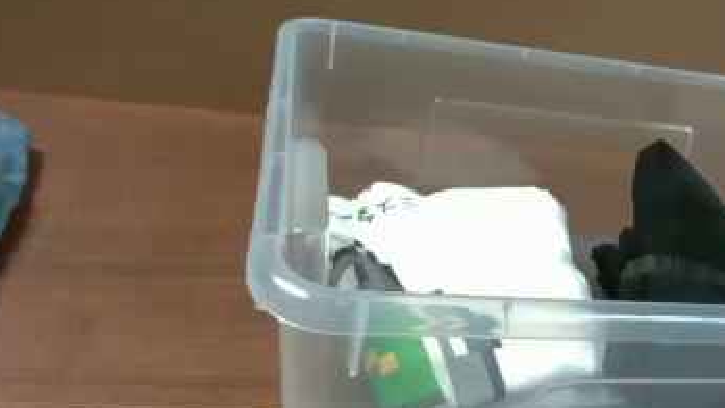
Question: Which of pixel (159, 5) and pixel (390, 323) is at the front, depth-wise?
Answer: pixel (390, 323)

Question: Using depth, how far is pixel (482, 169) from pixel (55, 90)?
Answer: 37.3 cm

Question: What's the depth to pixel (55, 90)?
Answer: 59.2 cm

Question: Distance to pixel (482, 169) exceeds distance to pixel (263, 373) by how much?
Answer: 7.8 cm

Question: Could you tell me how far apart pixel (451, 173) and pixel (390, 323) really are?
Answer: 26.0 cm

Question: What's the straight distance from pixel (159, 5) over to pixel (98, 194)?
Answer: 17.5 cm

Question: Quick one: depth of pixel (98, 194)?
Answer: 46.6 cm

